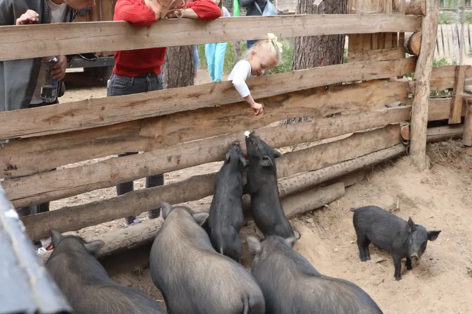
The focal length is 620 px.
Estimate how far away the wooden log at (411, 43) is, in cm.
625.4
